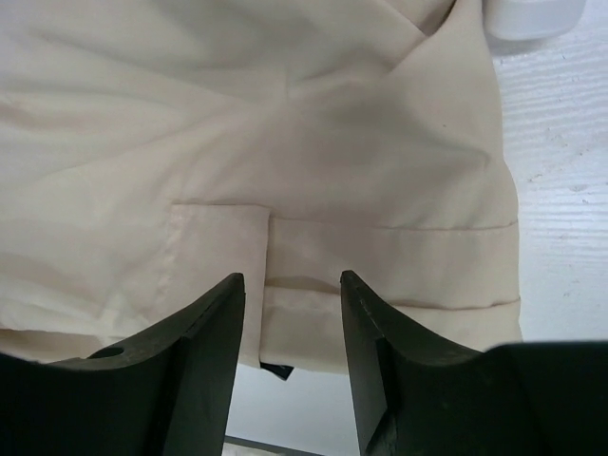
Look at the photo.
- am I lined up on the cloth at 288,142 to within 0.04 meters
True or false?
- true
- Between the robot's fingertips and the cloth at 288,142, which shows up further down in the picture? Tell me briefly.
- The robot's fingertips are further down in the picture.
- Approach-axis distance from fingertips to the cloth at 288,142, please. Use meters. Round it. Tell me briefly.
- 0.06 meters ahead.
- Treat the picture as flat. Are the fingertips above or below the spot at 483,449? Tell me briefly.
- The fingertips appear above the spot at 483,449 in the picture.
